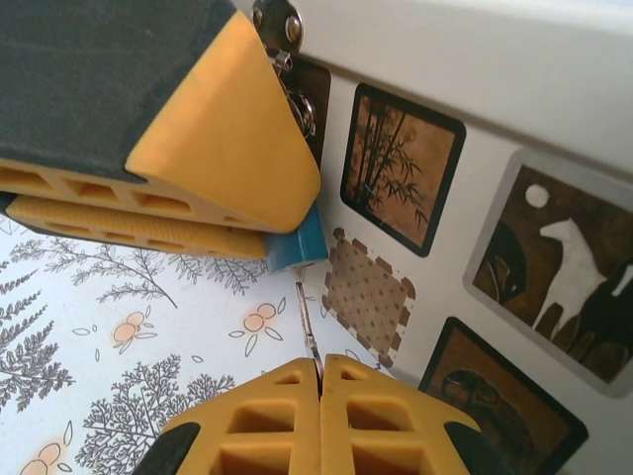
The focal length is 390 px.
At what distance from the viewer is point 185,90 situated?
0.06 meters

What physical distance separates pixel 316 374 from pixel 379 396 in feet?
0.05

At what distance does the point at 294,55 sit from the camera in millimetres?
93

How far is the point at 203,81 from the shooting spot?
0.210 ft

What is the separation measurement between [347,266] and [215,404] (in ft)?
0.16

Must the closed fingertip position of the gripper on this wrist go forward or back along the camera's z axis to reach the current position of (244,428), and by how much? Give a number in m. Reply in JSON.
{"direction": "back", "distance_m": 0.020}

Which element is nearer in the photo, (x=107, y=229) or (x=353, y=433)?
(x=353, y=433)

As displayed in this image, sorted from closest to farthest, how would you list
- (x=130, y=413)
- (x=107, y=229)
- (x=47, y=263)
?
(x=107, y=229), (x=130, y=413), (x=47, y=263)

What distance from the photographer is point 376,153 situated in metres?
0.08

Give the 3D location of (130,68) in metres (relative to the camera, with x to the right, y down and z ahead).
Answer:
(-0.029, -0.026, 0.061)

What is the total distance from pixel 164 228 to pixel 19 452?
0.12 meters

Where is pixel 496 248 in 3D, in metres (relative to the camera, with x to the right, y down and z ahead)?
(0.030, 0.002, 0.066)

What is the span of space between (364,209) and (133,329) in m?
0.14

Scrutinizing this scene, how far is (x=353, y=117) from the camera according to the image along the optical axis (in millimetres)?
85

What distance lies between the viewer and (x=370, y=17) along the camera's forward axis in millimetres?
69

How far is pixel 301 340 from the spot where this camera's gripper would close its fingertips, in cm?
7.9

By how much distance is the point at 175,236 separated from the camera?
0.325ft

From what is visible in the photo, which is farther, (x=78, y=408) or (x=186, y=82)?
(x=78, y=408)

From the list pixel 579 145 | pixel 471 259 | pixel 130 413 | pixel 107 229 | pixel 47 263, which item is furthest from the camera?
pixel 47 263

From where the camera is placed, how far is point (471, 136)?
61 millimetres

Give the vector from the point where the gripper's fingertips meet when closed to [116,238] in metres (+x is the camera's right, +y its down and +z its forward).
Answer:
(-0.055, -0.034, 0.012)

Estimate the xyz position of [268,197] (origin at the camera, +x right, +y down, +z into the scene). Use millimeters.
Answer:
(-10, -8, 80)

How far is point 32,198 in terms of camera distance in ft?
0.30

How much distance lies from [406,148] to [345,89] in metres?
0.02

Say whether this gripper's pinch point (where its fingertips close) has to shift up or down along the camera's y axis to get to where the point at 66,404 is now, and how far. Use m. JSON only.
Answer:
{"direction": "down", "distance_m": 0.035}

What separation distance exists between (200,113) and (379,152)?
3.7 centimetres
